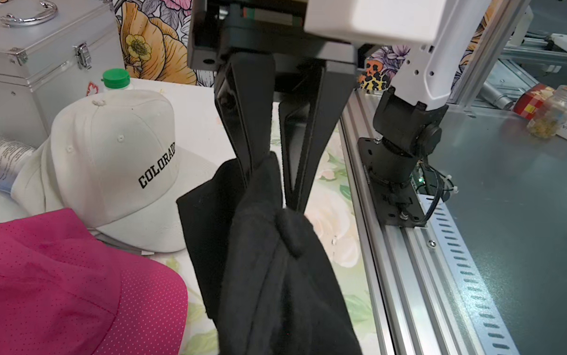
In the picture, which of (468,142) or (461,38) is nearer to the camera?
(461,38)

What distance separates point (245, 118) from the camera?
161 mm

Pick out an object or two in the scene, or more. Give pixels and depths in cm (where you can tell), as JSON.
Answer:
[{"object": "black baseball cap", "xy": [280, 323]}, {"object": "hot pink cap", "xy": [21, 323], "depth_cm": 25.4}]

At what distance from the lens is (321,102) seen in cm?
16.8

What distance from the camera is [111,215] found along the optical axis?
375 mm

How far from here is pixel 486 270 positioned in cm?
45.2

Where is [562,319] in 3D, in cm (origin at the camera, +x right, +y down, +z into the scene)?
(33.1, 15.9, 41.6)

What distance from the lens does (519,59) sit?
110.6cm

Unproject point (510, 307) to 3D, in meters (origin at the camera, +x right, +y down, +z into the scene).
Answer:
(0.273, 0.148, 0.416)

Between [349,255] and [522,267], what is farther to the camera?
[522,267]

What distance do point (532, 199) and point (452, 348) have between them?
1.123 feet

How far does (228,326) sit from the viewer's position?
77 mm

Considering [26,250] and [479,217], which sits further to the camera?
[479,217]

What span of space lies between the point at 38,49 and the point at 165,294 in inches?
14.49

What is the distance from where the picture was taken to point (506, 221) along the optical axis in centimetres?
53.0

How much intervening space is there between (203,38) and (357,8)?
0.359 feet

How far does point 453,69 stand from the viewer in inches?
16.29

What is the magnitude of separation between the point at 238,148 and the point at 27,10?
1.822 feet
